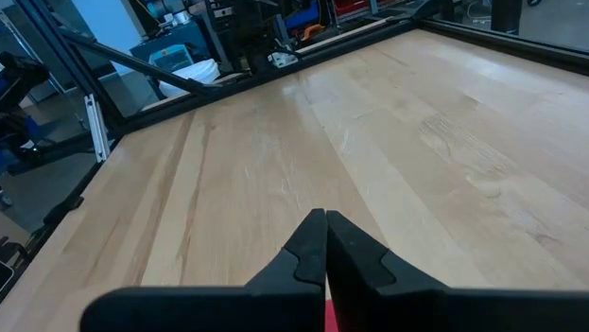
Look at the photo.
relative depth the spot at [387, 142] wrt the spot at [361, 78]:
-18.5cm
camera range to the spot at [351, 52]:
70.3cm
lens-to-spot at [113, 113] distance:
69.3cm
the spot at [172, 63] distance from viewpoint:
261.9cm
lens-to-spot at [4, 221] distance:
209.1cm
